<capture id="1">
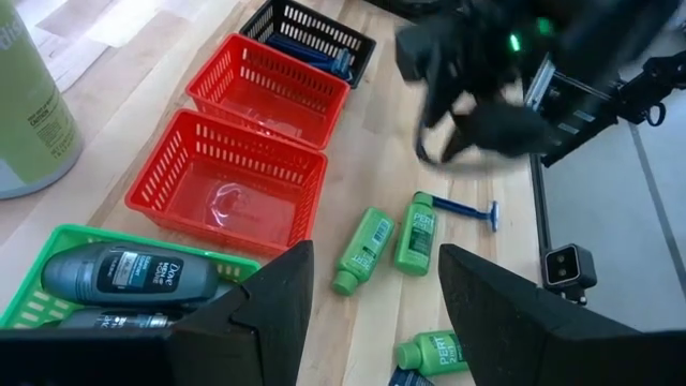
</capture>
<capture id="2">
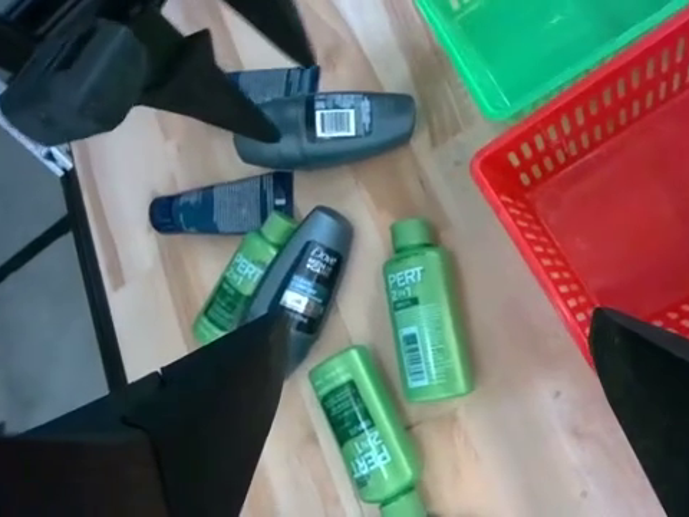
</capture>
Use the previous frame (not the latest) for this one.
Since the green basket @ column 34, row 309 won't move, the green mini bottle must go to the left in the image to meet it.
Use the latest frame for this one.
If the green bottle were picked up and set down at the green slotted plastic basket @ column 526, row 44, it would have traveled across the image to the right.
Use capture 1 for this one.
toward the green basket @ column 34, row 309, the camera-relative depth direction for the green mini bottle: closer
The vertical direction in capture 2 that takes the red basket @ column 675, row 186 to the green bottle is down.
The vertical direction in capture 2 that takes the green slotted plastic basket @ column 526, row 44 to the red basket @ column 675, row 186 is down.
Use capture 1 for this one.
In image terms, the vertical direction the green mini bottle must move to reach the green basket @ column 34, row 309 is down.
